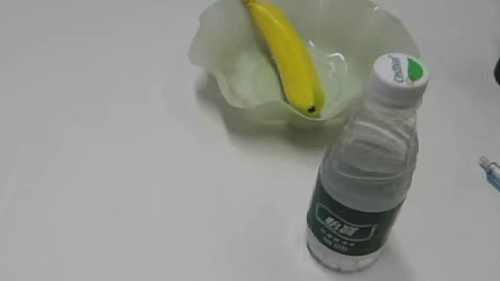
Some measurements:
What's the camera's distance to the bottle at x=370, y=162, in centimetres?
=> Somewhere near 33.0 centimetres.
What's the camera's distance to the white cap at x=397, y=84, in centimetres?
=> Somewhere near 29.5 centimetres.
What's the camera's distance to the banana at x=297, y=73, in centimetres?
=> Somewhere near 49.9 centimetres.
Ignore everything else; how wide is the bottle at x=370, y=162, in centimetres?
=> Somewhere near 5.3 centimetres.
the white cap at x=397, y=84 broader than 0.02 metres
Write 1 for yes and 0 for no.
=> 1
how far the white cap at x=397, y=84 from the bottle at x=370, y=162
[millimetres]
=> Roughly 53 millimetres in a straight line.
